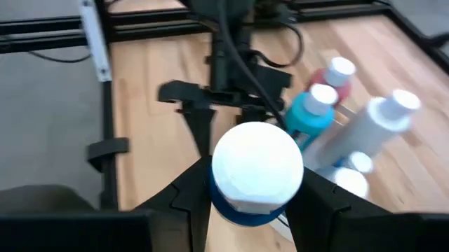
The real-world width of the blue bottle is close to 3 centimeters.
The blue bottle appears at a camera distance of 7 centimeters.
